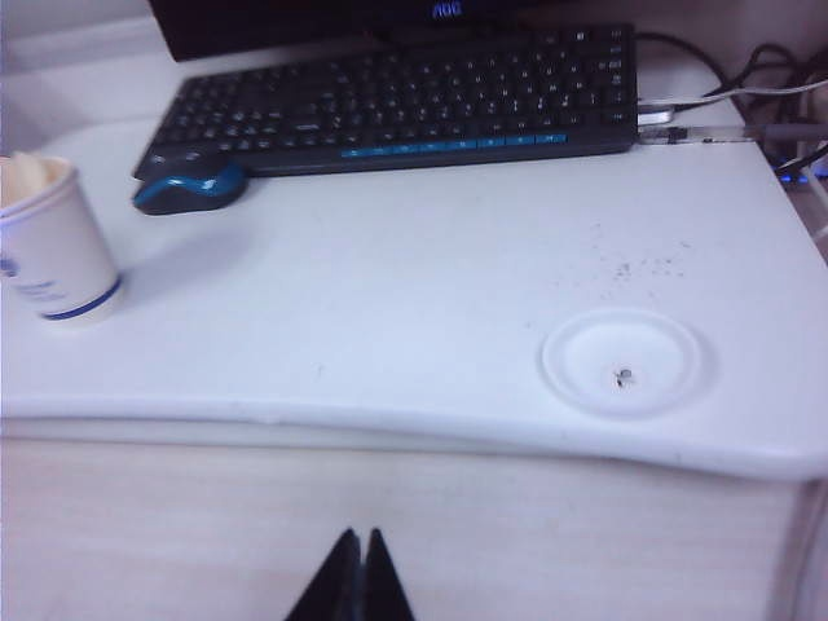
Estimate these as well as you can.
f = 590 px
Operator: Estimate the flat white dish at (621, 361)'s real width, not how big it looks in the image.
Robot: 7.8cm
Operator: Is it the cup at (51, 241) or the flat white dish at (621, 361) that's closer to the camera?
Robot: the flat white dish
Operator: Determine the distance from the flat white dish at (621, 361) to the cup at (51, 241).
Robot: 32.0cm
